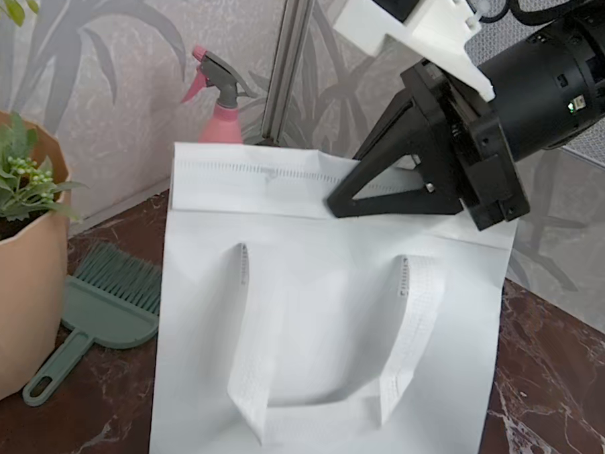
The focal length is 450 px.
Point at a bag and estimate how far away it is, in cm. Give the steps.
Pixel: (331, 322)
Endpoints: (159, 336), (494, 361)
Span in the image = sqrt((494 - 159)^2 + (361 - 336)^2) = 336 px
Physical span: about 22.5 cm
Distance from the camera = focal length * physical span / span in the image = 450 * 22.5 / 336 = 30.1 cm
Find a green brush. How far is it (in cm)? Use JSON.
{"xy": [112, 288], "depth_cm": 50.4}
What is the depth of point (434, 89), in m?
0.263
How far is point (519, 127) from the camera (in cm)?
24.3
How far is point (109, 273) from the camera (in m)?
0.518
